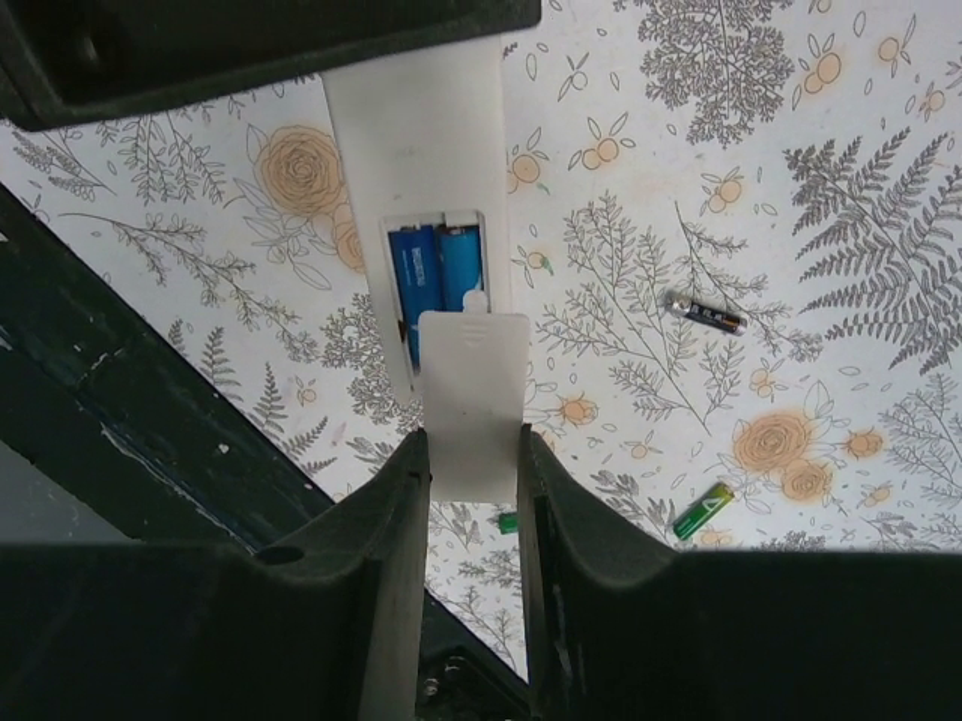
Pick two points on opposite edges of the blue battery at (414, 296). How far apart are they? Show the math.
Real span ≈ 1.0 cm
Opposite edges: (400, 299), (441, 293)
Span in pixels = sqrt((441 - 400)^2 + (299 - 293)^2) = 41 px
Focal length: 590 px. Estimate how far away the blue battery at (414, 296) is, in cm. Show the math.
Depth = focal length * real span / span in pixels = 590 * 1.0 / 41 = 14.4 cm
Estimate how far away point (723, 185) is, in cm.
26.8
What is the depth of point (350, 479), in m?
0.35
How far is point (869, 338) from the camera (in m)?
0.31
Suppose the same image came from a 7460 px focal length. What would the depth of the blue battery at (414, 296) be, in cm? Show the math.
Depth = focal length * real span / span in pixels = 7460 * 1.0 / 41 = 182.0 cm
